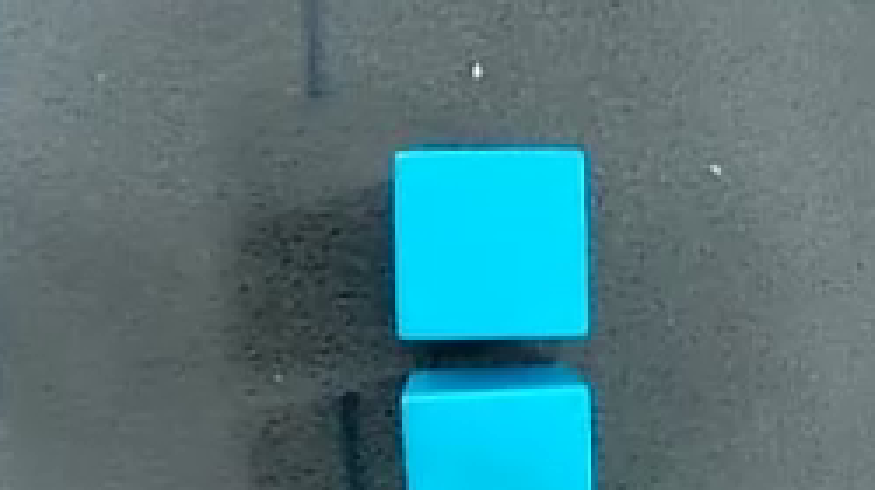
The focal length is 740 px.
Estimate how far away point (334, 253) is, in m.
0.140
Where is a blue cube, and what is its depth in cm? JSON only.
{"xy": [488, 222], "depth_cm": 11.4}
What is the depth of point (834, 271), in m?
0.152
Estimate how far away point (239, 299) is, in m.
0.139
